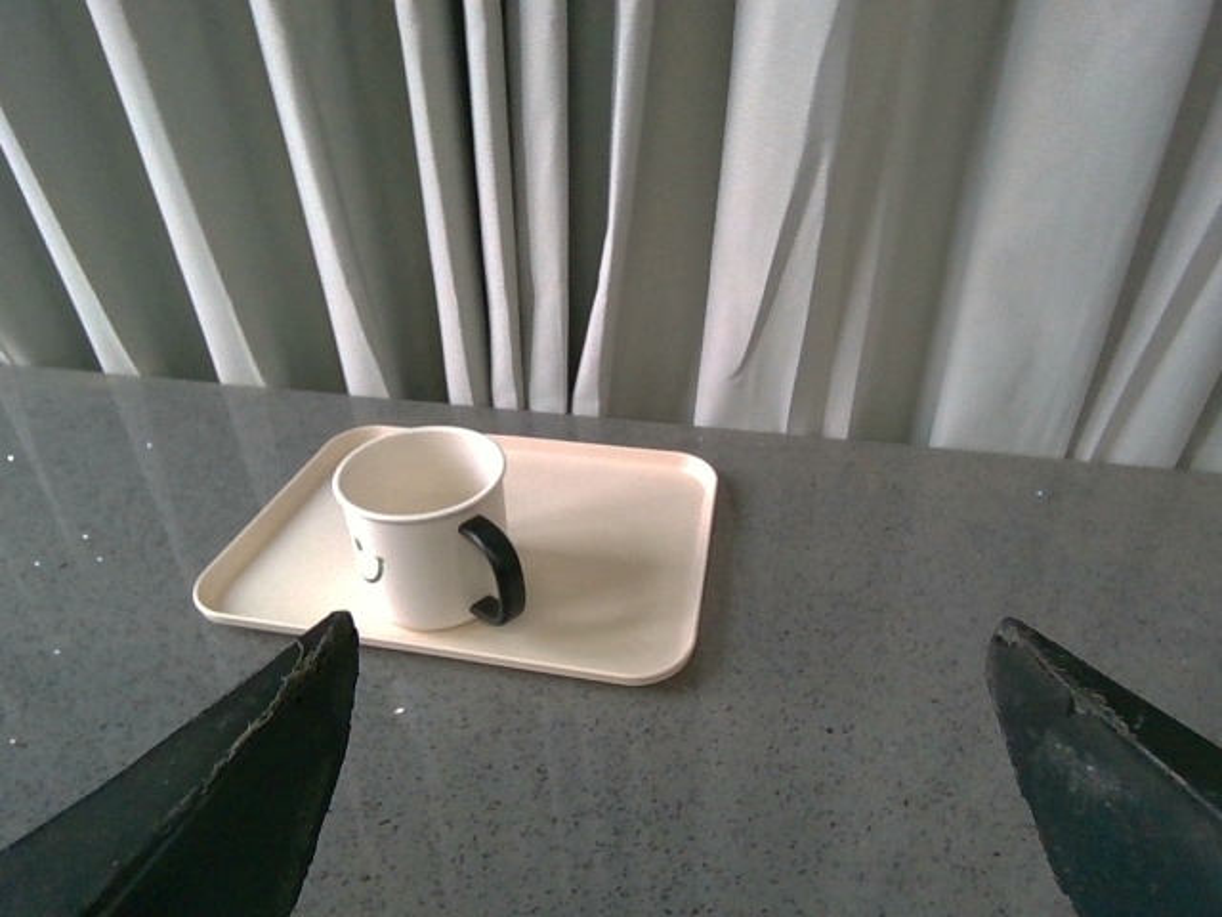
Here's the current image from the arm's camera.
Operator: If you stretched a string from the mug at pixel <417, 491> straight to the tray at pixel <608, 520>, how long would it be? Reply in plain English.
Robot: The estimated distance from the tray at pixel <608, 520> to the mug at pixel <417, 491> is 13.3 centimeters.
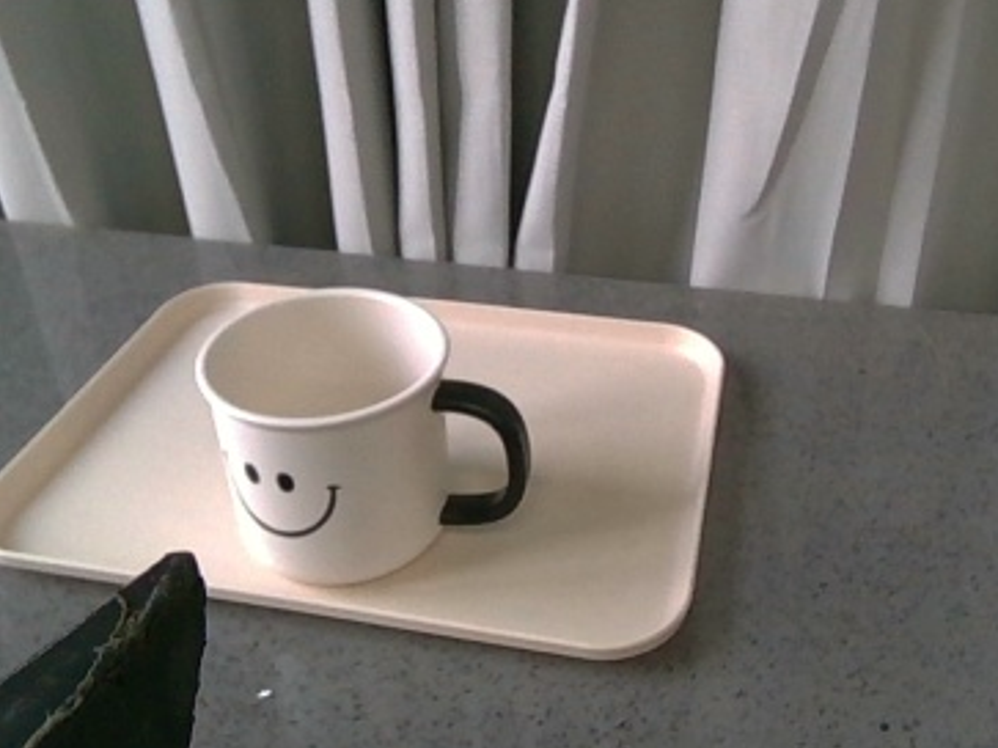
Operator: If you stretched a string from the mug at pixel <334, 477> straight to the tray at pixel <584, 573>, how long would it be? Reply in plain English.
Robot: The estimated distance from the tray at pixel <584, 573> to the mug at pixel <334, 477> is 11.2 centimeters.
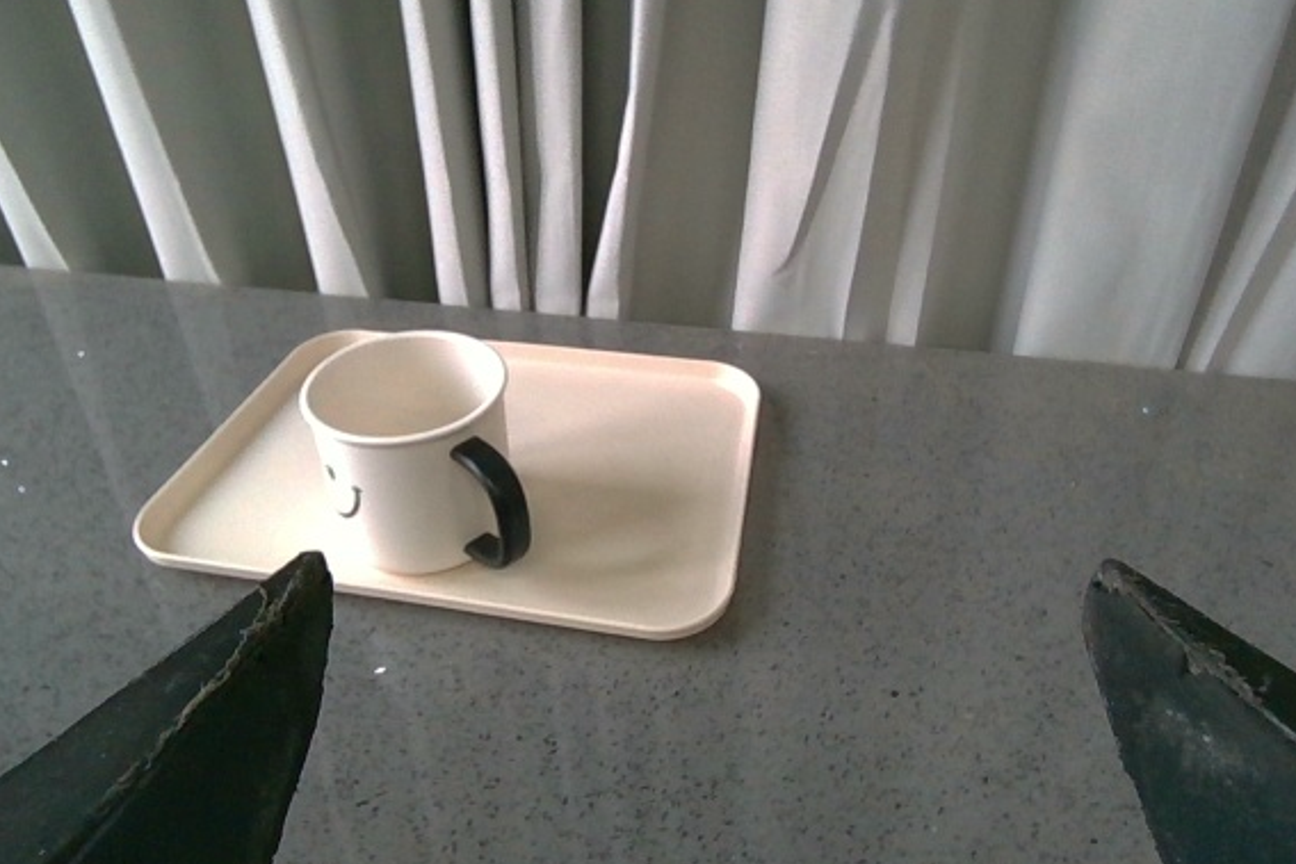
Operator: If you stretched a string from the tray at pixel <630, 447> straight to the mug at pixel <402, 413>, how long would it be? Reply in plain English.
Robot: The estimated distance from the mug at pixel <402, 413> to the tray at pixel <630, 447> is 13.2 centimeters.
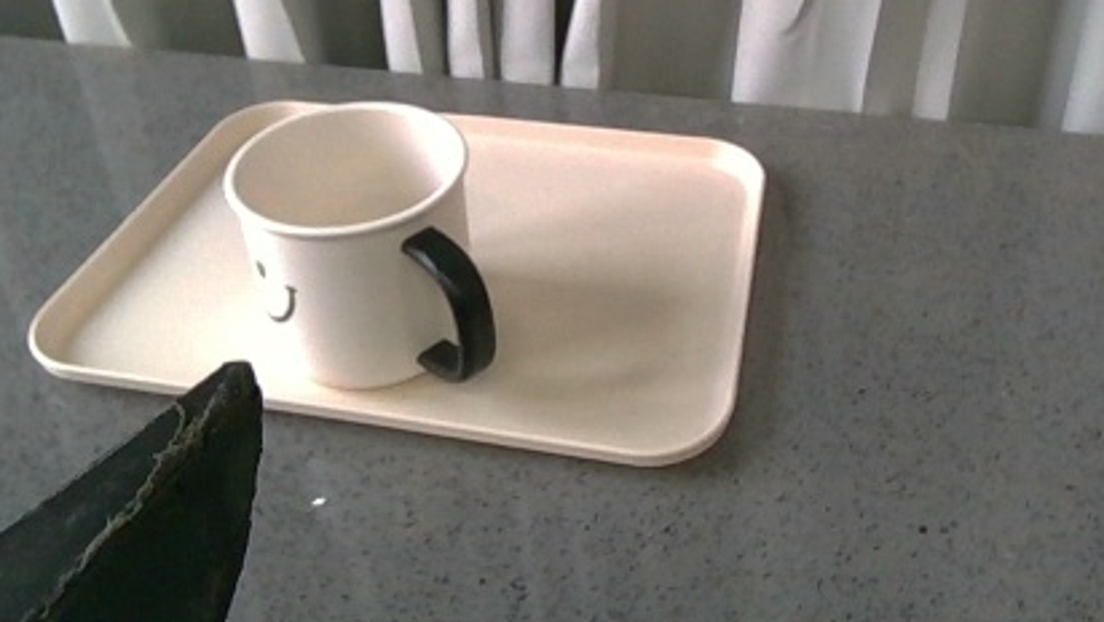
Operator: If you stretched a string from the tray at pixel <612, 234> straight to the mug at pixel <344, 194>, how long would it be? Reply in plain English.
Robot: The estimated distance from the mug at pixel <344, 194> to the tray at pixel <612, 234> is 13.3 centimeters.
